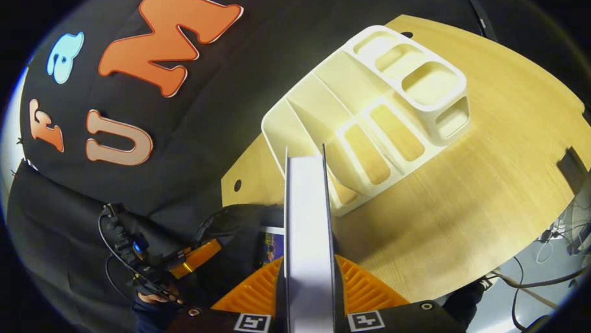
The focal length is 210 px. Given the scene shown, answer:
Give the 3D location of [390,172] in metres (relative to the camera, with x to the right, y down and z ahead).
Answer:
(0.184, 0.012, 0.373)

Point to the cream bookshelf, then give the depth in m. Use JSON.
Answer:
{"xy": [365, 123], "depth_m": 0.459}

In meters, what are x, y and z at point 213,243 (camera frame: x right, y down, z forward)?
(-0.160, 0.164, 0.354)

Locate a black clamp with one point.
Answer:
[571, 165]

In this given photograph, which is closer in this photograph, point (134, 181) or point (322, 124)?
point (322, 124)

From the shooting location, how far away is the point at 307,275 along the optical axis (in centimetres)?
11.1

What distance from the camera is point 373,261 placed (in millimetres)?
330

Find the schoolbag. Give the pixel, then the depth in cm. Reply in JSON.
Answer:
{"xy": [229, 228], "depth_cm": 40.0}

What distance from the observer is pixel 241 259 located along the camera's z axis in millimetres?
397

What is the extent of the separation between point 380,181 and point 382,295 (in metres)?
0.333

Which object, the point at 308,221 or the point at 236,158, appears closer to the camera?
the point at 308,221

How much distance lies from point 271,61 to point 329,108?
28.6 cm

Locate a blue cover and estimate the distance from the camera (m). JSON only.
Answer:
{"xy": [272, 246], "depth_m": 0.469}

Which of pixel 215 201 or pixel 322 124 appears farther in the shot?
pixel 215 201

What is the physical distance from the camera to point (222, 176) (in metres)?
0.960

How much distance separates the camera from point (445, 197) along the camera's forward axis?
0.916 feet

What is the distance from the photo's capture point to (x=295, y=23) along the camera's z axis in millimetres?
460

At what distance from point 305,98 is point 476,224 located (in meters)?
0.415

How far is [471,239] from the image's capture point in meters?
0.219

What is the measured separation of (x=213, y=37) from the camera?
1.381 ft

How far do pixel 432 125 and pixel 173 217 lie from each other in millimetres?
1270
